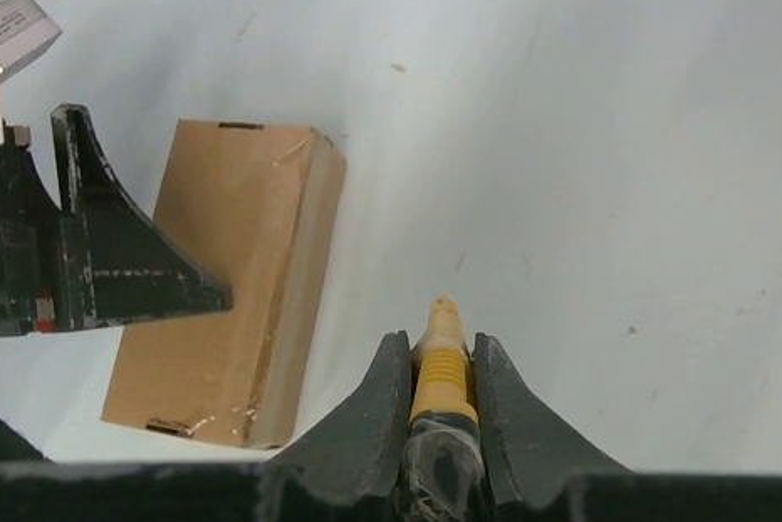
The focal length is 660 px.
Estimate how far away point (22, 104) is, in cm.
50.5
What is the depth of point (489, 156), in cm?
40.3
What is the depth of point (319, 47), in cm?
45.2
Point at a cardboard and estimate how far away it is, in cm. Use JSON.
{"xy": [249, 198], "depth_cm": 37.1}
